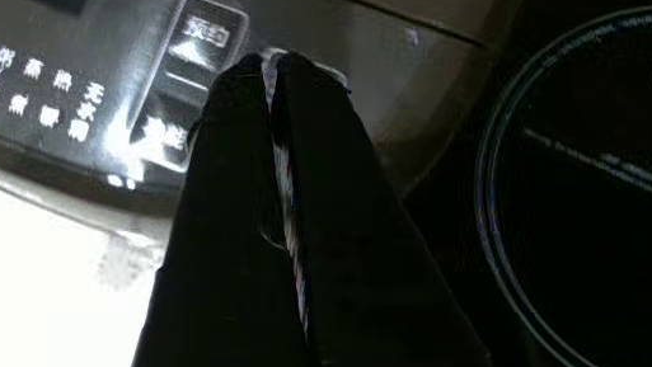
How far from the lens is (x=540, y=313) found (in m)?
0.377

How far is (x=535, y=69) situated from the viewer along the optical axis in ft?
1.296

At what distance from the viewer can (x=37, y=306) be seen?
1.258ft

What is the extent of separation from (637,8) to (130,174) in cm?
27.7

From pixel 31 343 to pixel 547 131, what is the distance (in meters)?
0.261

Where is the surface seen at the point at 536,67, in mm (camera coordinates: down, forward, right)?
(-54, 395, 97)

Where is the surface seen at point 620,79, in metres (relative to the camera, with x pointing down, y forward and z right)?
(-0.048, 0.393, 0.133)

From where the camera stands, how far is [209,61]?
0.739 ft

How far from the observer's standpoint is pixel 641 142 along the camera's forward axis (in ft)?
1.273

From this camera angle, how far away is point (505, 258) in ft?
1.251

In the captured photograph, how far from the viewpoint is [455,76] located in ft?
0.751

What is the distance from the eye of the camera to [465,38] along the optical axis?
0.749ft

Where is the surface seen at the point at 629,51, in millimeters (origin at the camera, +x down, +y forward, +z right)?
(-61, 395, 138)

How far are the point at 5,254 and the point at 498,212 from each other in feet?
0.769

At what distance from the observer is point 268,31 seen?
22.6 centimetres
